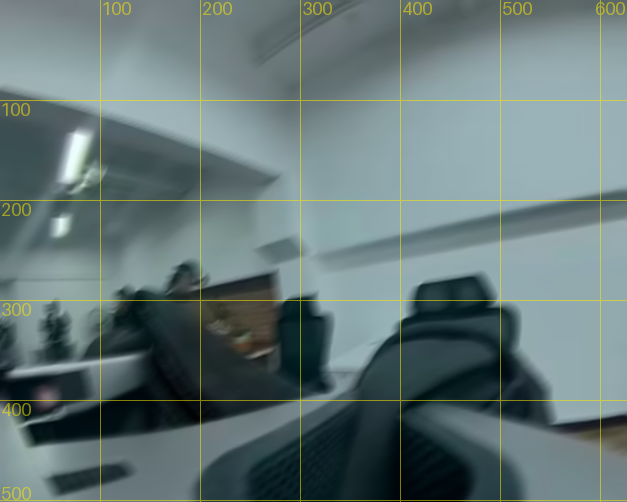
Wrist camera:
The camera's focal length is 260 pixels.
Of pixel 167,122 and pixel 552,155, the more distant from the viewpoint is pixel 167,122.
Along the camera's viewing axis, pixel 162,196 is 3.73 meters out.
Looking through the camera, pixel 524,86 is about 1.10 meters away.
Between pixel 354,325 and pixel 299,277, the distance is 0.57 meters.
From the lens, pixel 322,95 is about 2.04 meters away.
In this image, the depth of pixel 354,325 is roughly 1.91 meters.
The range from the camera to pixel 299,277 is 2.05 meters.
